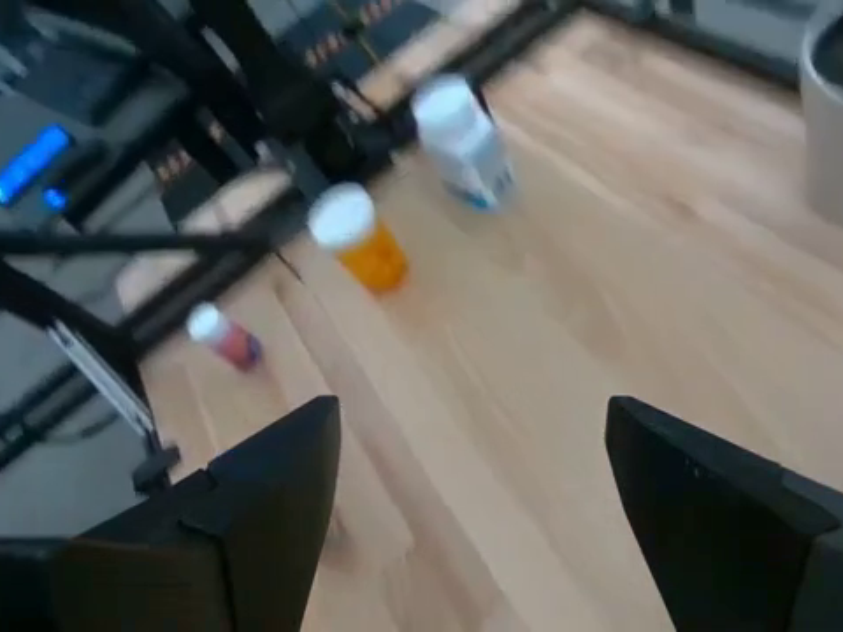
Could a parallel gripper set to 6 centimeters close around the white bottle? Yes.
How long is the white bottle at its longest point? ~9.5 centimeters.
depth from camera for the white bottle ~36.4 centimeters.
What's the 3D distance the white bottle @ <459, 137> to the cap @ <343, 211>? ~8.8 centimeters.
